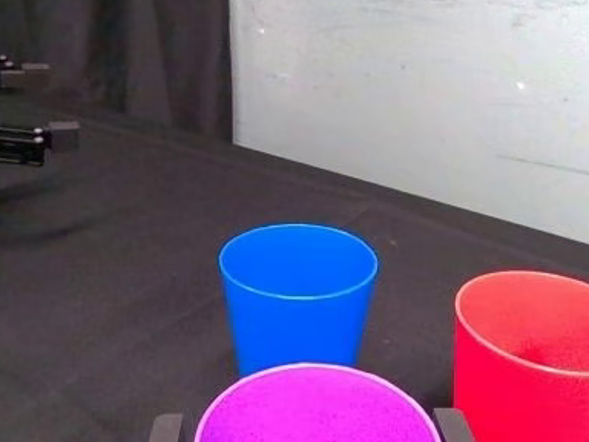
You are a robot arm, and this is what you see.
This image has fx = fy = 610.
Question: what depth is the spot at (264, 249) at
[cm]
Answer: 27.2 cm.

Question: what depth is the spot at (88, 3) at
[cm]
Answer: 84.8 cm.

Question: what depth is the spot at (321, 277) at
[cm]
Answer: 27.9 cm.

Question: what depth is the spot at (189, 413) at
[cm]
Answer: 27.7 cm.

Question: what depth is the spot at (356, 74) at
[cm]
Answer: 86.7 cm.

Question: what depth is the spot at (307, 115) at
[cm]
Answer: 94.3 cm.

